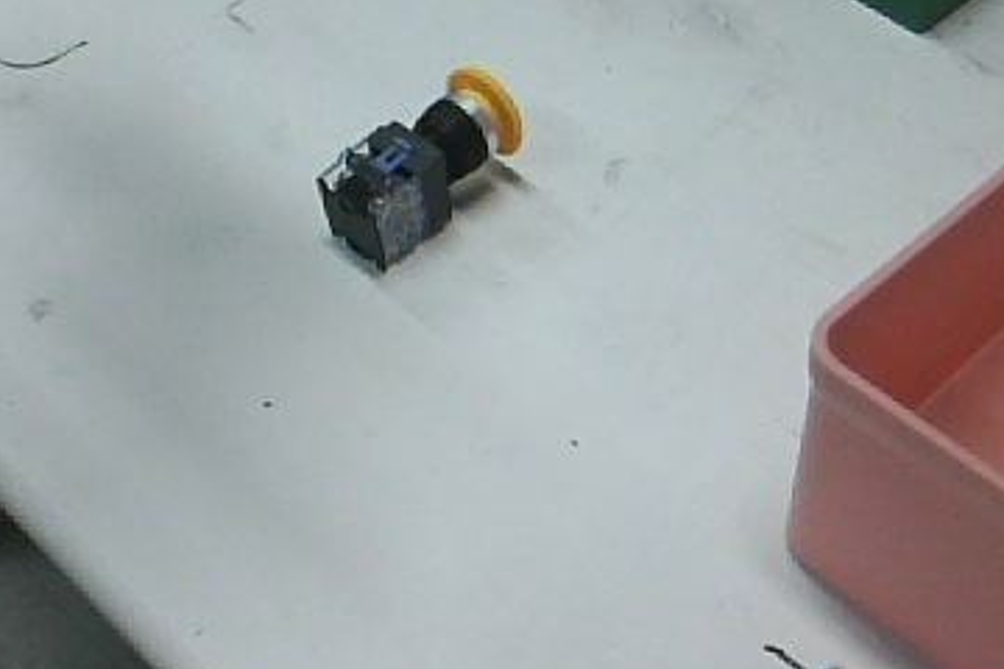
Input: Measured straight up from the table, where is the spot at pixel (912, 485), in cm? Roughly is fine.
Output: 8
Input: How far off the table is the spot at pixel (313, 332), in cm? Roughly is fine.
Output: 0
